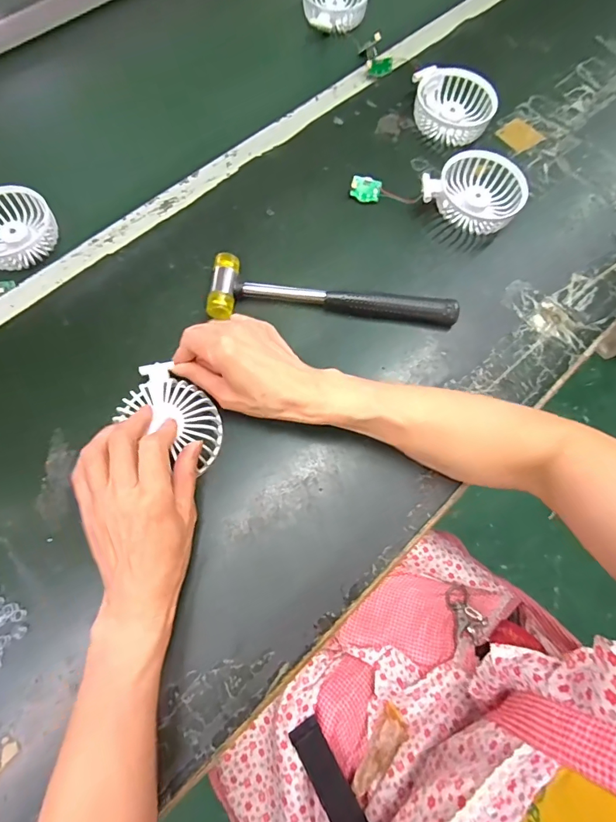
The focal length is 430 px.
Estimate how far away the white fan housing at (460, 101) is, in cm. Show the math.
Edges: (413, 106), (498, 106)
Physical size ≈ 10.0 cm
Apparent size = 498 - 413 = 85 px
Distance from the camera = focal length * physical size / apparent size = 430 * 10.0 / 85 = 50.6 cm
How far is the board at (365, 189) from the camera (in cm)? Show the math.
Edges: (349, 189), (381, 189)
Physical size ≈ 3.5 cm
Apparent size = 381 - 349 = 32 px
Distance from the camera = focal length * physical size / apparent size = 430 * 3.5 / 32 = 47.0 cm
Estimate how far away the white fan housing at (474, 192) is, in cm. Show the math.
Edges: (421, 192), (529, 192)
Physical size ≈ 11.7 cm
Apparent size = 529 - 421 = 108 px
Distance from the camera = focal length * physical size / apparent size = 430 * 11.7 / 108 = 46.6 cm
